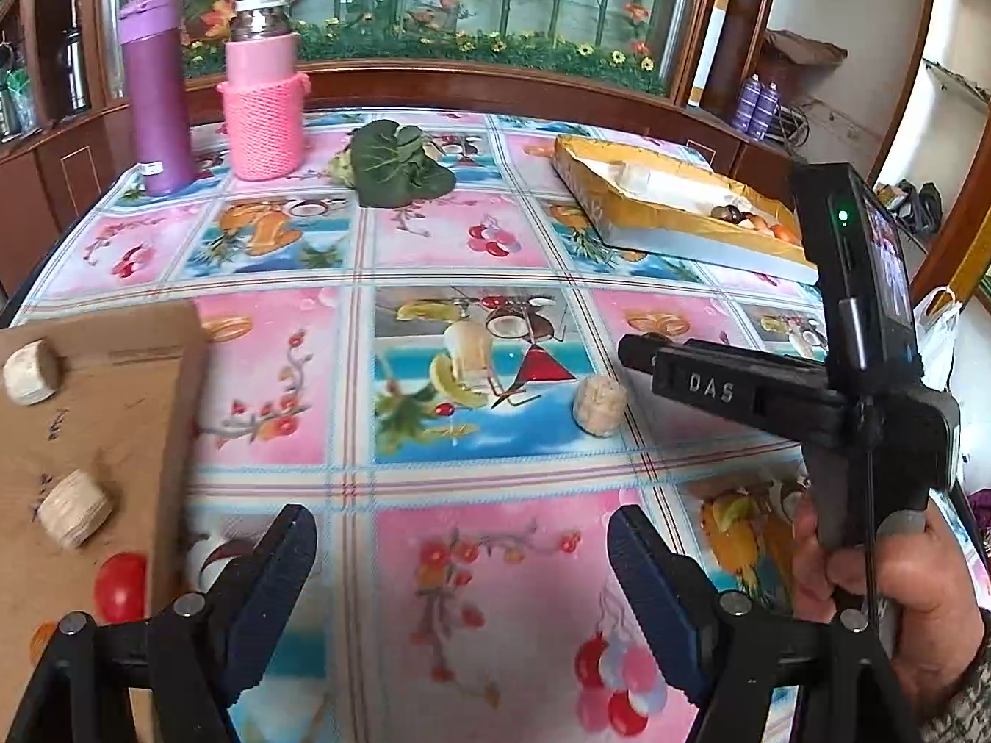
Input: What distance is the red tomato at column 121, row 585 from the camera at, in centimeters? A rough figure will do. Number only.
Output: 12
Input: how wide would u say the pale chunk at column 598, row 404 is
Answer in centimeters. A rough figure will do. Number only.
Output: 3
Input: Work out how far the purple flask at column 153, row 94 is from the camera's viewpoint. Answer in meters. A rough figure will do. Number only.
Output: 0.29
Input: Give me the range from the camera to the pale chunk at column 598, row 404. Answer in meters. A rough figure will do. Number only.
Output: 0.21
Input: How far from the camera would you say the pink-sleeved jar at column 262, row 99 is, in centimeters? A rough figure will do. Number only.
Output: 32
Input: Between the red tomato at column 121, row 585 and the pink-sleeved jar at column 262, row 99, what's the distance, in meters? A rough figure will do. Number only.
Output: 0.39
